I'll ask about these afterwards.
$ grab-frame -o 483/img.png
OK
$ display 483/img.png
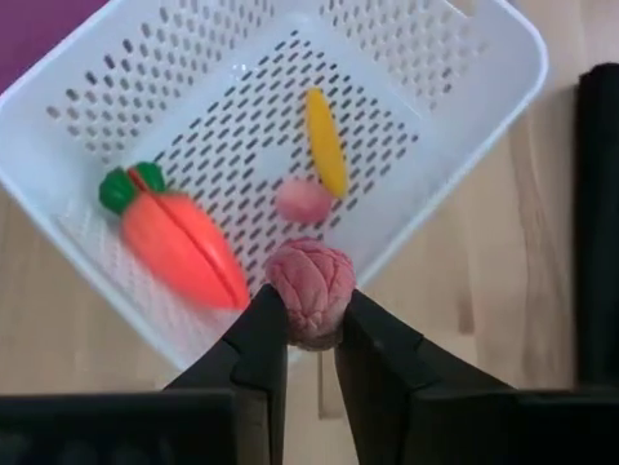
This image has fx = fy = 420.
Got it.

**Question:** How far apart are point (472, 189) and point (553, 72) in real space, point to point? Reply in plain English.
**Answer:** Between point (472, 189) and point (553, 72), the distance is 9.7 cm.

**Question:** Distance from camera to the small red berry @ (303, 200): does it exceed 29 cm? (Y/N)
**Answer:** N.

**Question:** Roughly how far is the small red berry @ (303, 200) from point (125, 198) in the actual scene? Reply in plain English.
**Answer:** Measured in 3D, the distance from the small red berry @ (303, 200) to point (125, 198) is 9.1 cm.

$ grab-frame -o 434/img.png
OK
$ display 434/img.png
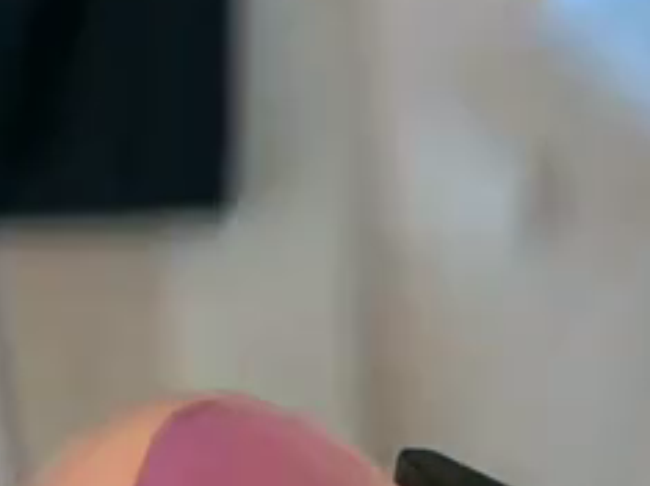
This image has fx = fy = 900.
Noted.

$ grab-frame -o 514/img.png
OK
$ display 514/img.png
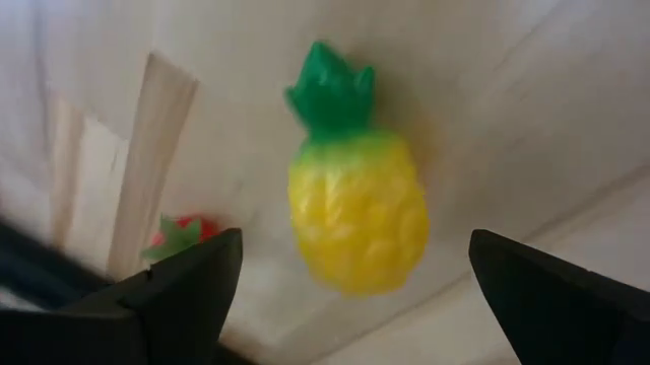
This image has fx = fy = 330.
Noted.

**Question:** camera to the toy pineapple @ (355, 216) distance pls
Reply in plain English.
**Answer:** Relative to the camera, the toy pineapple @ (355, 216) sits at a depth of 10.2 cm.

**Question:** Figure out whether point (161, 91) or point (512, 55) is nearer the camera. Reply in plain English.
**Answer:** In the depth comparison of point (512, 55) and point (161, 91), the closer one is point (512, 55).

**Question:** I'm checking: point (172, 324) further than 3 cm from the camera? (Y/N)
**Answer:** Y.

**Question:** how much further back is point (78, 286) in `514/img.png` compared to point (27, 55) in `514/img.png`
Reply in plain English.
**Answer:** Along the viewing axis, point (78, 286) in `514/img.png` lies beyond point (27, 55) in `514/img.png` by 9.6 cm.

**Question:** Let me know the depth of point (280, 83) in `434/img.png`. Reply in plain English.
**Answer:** Looking through the camera, point (280, 83) in `434/img.png` is about 27.7 cm away.

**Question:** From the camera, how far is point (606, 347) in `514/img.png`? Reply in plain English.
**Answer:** The camera is separated from point (606, 347) in `514/img.png` by 6.0 cm.

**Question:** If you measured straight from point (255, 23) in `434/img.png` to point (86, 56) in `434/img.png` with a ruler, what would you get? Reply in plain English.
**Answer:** A straight line from point (255, 23) in `434/img.png` to point (86, 56) in `434/img.png` would be 5.1 cm long.

